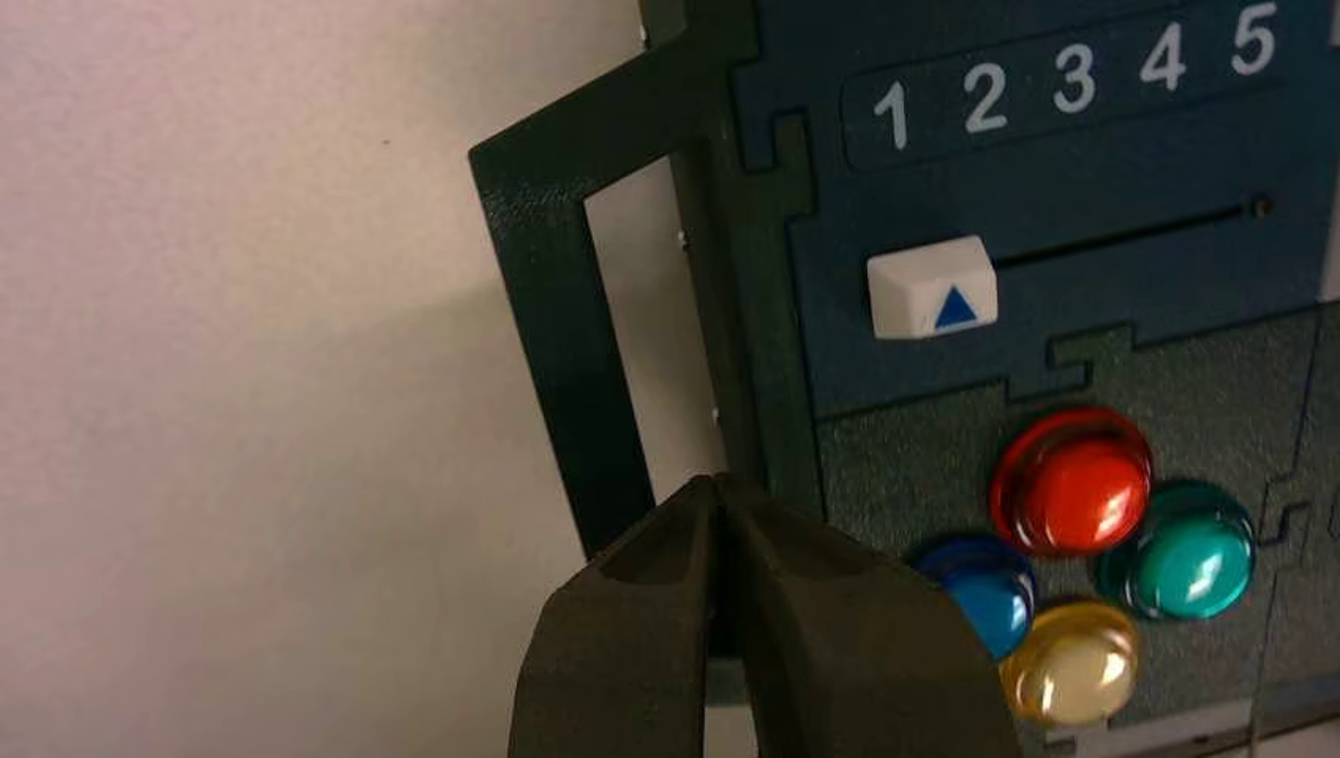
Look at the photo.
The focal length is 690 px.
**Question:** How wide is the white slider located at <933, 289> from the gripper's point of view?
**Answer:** Around 0.020 m

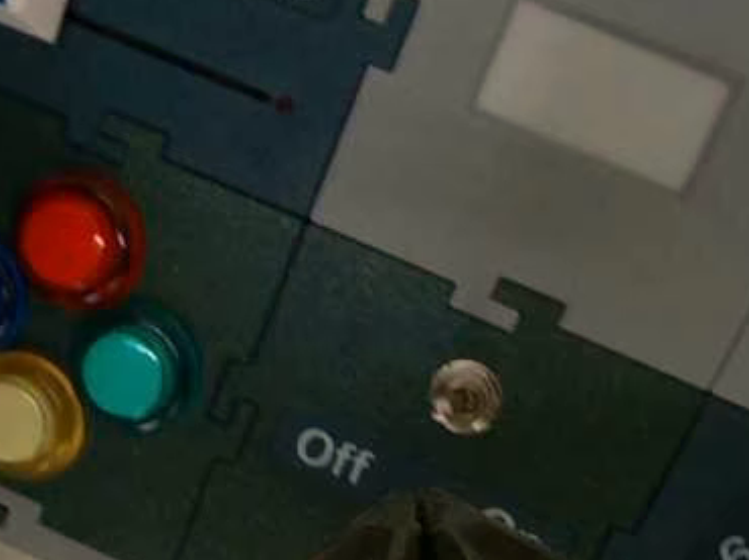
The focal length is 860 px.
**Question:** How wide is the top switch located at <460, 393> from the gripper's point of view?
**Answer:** Around 0.017 m

